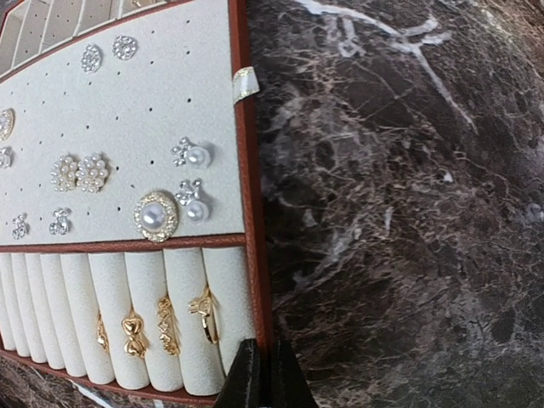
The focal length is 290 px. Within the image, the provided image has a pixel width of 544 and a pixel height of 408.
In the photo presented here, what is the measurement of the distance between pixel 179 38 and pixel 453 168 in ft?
0.39

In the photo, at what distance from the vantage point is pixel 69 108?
97mm

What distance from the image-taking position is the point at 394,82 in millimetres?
104

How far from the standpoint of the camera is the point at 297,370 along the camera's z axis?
0.238 feet

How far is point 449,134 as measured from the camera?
101mm

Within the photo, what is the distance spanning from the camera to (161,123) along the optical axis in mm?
92

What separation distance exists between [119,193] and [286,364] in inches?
3.05

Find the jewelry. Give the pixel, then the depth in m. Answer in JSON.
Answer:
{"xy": [155, 217], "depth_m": 0.091}

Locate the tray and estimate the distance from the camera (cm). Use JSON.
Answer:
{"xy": [144, 119], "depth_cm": 9.2}

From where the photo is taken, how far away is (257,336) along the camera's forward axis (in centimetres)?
8.8

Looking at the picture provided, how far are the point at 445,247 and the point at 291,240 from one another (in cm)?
6.3

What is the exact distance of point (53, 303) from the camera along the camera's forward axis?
0.10 metres

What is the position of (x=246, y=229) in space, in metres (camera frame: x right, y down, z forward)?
(-0.005, 0.008, 0.088)

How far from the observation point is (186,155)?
90mm

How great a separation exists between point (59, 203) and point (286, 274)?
95mm

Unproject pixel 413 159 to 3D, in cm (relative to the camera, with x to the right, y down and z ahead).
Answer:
(5.8, -1.8, 10.3)
